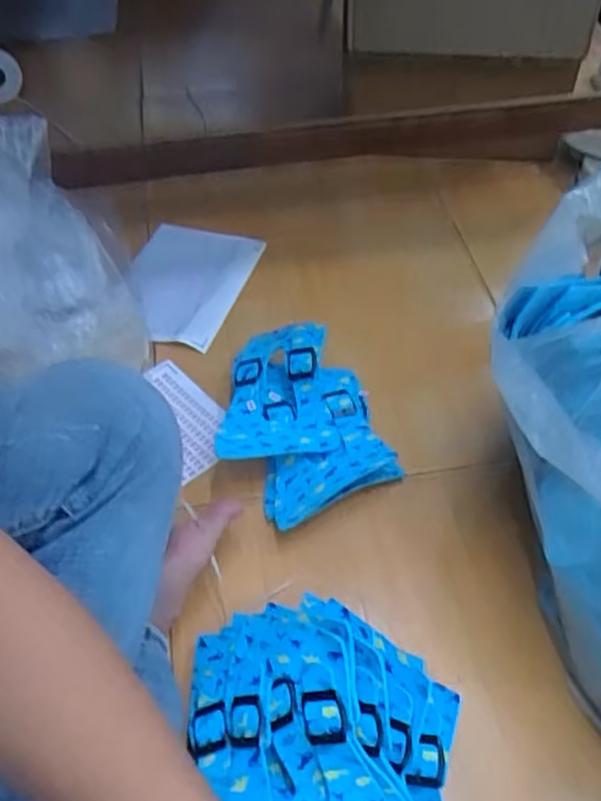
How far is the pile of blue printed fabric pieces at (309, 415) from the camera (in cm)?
68.6
